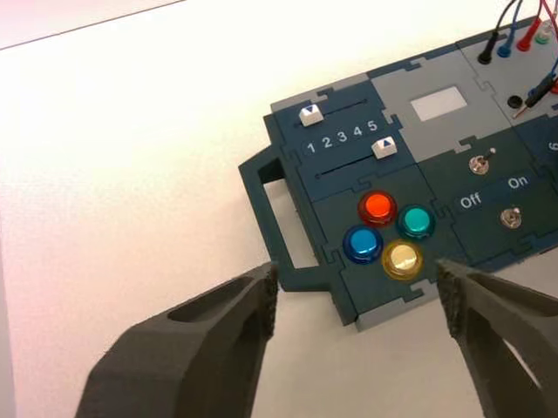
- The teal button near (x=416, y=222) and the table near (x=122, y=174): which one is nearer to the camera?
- It looks like the teal button is nearer.
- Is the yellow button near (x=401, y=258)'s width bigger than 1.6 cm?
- Yep.
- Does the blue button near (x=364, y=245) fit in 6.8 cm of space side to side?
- Yep.
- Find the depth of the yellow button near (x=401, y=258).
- The yellow button near (x=401, y=258) sits about 297 mm away.
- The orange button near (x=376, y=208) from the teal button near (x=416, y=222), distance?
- 34 mm or so.
